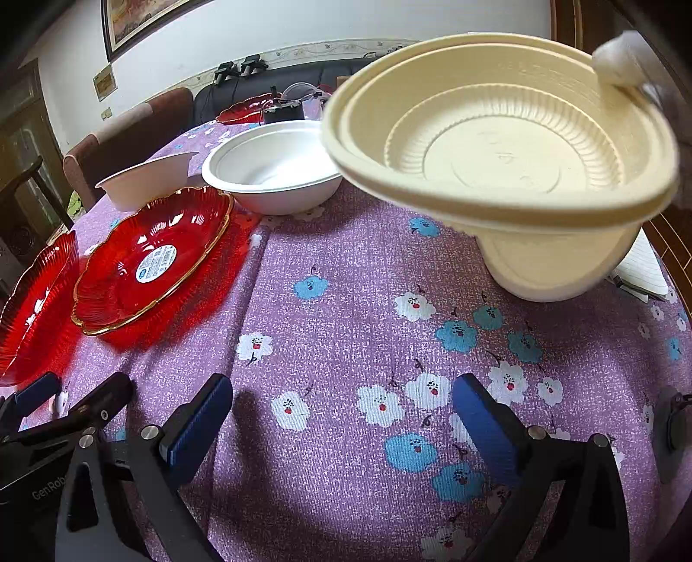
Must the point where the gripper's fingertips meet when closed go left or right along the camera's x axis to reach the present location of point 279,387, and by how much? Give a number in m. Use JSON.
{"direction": "left", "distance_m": 0.030}

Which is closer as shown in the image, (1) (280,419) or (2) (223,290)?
(1) (280,419)

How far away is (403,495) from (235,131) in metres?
0.551

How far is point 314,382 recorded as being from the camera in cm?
11.9

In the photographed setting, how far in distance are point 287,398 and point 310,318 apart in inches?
1.77

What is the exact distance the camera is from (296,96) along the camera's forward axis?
298mm

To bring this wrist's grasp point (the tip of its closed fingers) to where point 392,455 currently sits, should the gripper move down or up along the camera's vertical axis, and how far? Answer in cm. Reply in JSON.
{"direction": "down", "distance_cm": 2.9}

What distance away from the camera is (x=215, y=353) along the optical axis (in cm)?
13.0

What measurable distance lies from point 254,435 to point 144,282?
0.155m

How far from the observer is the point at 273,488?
0.292ft

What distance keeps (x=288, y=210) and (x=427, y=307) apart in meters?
0.120

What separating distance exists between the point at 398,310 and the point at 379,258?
1.56 inches

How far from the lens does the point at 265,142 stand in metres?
0.221

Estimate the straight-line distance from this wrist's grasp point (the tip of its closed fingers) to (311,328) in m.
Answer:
0.028

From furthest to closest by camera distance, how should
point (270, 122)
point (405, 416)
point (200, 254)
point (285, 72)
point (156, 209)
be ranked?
point (285, 72) → point (270, 122) → point (156, 209) → point (200, 254) → point (405, 416)

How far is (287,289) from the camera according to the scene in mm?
155

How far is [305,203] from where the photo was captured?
0.181 m

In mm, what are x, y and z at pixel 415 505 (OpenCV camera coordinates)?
(30, 84, 81)

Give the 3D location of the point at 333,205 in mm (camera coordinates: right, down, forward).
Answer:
(-6, -74, 203)

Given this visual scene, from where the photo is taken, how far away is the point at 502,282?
134mm

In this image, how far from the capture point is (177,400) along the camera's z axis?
0.372ft

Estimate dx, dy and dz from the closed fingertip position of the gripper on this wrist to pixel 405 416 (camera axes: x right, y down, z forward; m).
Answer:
(0.027, 0.015, -0.023)

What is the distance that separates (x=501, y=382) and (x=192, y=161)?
46.5 centimetres

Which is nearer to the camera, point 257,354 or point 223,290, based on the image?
point 257,354

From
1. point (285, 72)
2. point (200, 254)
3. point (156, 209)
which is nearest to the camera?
point (200, 254)

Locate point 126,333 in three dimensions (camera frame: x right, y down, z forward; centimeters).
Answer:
(-15.2, 2.5, 14.1)

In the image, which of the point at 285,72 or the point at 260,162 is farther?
the point at 285,72
